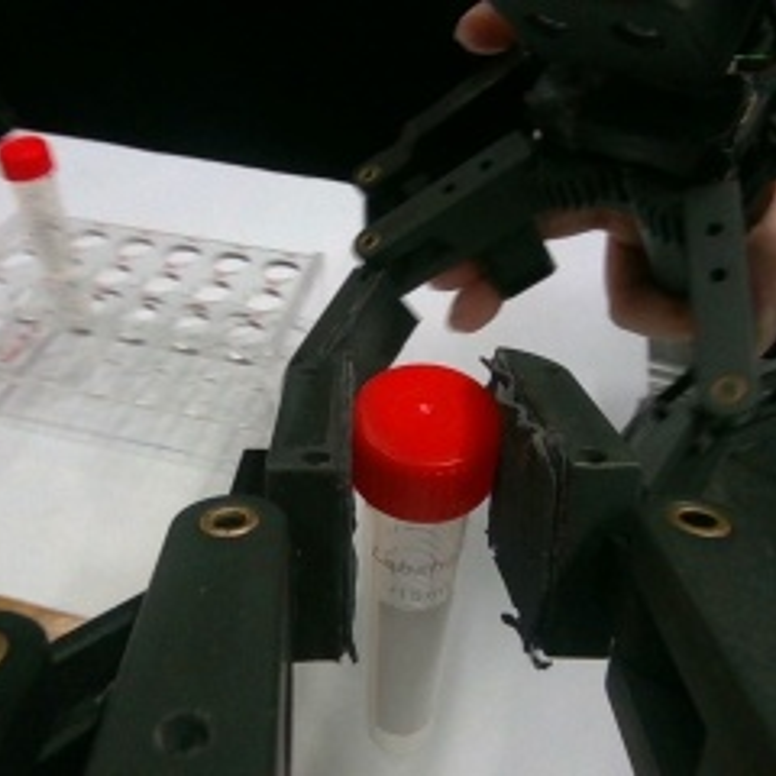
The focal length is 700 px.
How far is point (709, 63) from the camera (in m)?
0.140
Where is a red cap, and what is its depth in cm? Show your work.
Location: (425, 421)
Opposite edges: (426, 366), (426, 522)
Apparent span = 522 - 366 = 156 px
Real span: about 2.0 cm
Depth = focal length * real span / apparent span = 700 * 2.0 / 156 = 9.0 cm
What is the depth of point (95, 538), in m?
0.295
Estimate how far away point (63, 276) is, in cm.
30.8
